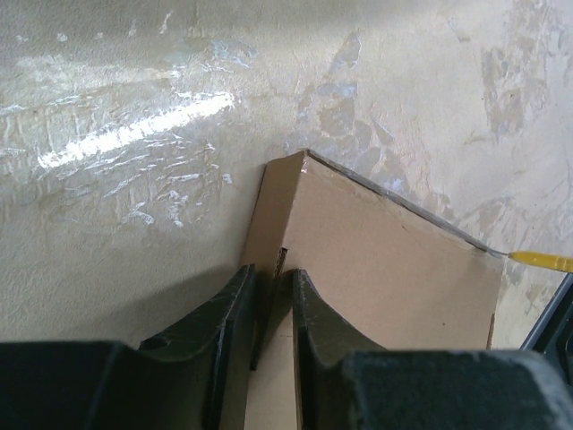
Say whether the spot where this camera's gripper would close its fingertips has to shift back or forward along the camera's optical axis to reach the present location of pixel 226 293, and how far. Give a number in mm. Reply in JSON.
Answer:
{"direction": "back", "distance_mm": 38}

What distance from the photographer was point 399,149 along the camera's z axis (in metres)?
0.23

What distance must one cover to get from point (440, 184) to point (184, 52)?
201mm

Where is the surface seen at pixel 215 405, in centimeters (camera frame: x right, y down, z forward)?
(-1.5, 3.7, 6.8)

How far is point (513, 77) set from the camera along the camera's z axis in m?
0.33

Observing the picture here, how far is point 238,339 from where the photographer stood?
3.80 inches

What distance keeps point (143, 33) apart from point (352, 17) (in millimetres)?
122

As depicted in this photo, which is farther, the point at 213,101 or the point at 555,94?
the point at 555,94

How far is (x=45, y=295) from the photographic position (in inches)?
4.86

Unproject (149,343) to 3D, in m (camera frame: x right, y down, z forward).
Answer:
(-0.030, 0.027, 0.073)

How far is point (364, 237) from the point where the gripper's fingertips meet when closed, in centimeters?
4.9

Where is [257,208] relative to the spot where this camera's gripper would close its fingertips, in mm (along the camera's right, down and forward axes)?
(-8, -29, 18)

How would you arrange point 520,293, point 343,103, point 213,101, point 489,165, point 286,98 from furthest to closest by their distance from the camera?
point 520,293 → point 489,165 → point 343,103 → point 286,98 → point 213,101

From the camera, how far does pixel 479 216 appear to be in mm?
300

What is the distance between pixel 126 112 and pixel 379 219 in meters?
0.12

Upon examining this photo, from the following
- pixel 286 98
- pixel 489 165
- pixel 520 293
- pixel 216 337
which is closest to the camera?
pixel 216 337

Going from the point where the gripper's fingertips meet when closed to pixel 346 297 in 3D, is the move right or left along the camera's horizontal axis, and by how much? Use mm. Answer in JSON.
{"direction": "right", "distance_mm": 33}

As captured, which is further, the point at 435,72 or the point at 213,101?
the point at 435,72

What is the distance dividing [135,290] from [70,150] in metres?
0.06

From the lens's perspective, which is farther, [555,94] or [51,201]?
[555,94]

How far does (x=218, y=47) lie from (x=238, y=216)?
0.08 meters

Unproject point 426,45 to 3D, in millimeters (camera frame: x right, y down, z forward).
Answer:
(95, -122, 245)

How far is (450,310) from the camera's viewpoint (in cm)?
21.4

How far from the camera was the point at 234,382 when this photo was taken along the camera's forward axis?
3.51 inches

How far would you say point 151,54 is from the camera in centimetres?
14.0

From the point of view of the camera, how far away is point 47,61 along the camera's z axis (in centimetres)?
12.0

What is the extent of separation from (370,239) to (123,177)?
0.11 metres
